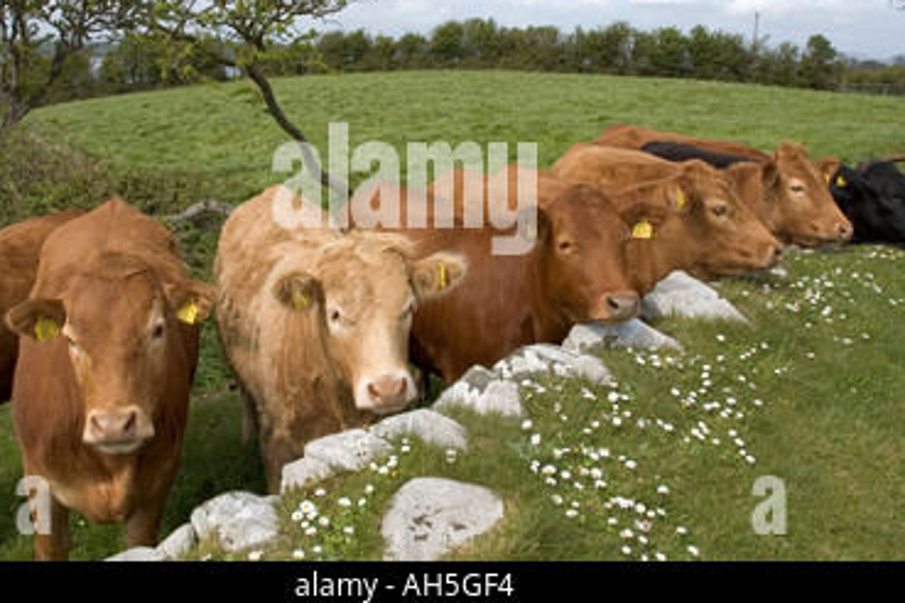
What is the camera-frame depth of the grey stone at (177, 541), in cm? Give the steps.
Opposite edges: (163, 555), (196, 533)
Physical span across the line of sight ≈ 17.0 cm
Span in the image = √((196 - 163)² + (555 - 533)²) = 40 px
Focal length ≈ 790 px
Depth = focal length · physical span / span in the image = 790 · 17.0 / 40 = 335.8 cm
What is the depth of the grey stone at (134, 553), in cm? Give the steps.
Opposite edges: (103, 559), (165, 559)
Physical span across the line of sight ≈ 26.9 cm
Span in the image = 165 - 103 = 62 px
Depth = focal length · physical span / span in the image = 790 · 26.9 / 62 = 342.8 cm
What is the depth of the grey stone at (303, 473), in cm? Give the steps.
Opposite edges: (280, 493), (332, 470)
Physical span across the line of sight ≈ 26.7 cm
Span in the image = √((332 - 280)² + (493 - 470)²) = 57 px
Depth = focal length · physical span / span in the image = 790 · 26.7 / 57 = 370.1 cm
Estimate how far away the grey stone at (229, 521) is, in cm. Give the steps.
Opposite edges: (189, 521), (279, 521)
Physical span across the line of sight ≈ 37.9 cm
Span in the image = 279 - 189 = 90 px
Depth = focal length · physical span / span in the image = 790 · 37.9 / 90 = 332.7 cm
